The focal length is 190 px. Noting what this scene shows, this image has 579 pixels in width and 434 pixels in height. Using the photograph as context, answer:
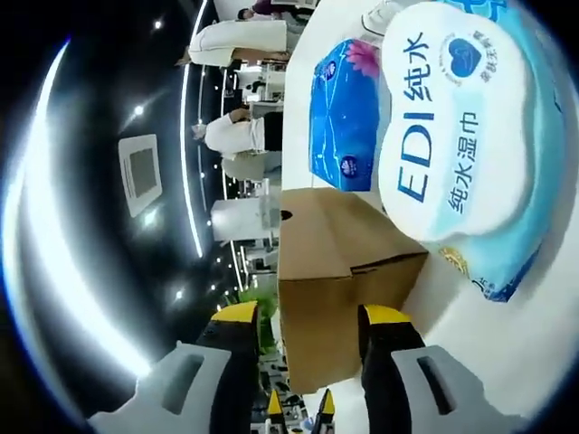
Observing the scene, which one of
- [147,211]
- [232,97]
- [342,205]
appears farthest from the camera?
[232,97]

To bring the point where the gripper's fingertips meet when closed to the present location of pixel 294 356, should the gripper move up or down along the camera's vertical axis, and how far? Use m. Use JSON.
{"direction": "down", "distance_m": 0.066}

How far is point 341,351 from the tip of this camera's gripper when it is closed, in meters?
0.09

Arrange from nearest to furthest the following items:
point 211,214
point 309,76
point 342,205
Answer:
point 342,205, point 309,76, point 211,214

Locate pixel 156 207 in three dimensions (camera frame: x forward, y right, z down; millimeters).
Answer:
(2494, -2472, -220)

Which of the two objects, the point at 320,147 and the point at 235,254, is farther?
the point at 235,254

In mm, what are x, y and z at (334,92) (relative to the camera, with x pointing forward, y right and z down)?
(126, 25, -102)

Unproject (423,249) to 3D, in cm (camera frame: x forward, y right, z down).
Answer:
(12.6, 9.3, 2.2)

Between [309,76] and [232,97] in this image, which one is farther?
[232,97]

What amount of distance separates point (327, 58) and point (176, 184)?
3.98 m

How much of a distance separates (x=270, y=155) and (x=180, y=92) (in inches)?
105.88

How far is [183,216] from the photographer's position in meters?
3.42

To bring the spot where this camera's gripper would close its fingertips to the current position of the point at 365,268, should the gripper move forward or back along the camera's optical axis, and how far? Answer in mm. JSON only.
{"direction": "back", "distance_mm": 19}

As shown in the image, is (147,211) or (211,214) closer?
(147,211)

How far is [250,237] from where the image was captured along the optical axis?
228.75 inches

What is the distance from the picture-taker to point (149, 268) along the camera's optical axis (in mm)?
2211

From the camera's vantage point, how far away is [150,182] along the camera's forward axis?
1.97 metres

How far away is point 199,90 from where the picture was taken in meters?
3.71

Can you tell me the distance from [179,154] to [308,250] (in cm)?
418.1

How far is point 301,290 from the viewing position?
101mm

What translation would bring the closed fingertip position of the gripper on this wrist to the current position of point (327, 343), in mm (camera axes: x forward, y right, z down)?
(10, 9, 49)

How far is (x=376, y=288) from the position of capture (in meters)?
0.12

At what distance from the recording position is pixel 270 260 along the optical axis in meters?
3.25

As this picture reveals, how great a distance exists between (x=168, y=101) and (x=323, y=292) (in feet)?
13.47

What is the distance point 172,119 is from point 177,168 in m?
1.03

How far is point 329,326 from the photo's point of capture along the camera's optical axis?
0.411 ft

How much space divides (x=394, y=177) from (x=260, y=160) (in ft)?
8.99
